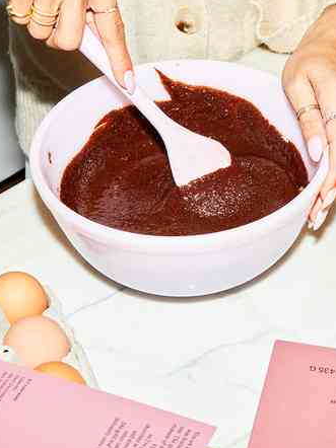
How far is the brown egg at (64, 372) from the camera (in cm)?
82.7
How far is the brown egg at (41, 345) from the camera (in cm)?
85.6
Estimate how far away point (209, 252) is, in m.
0.88
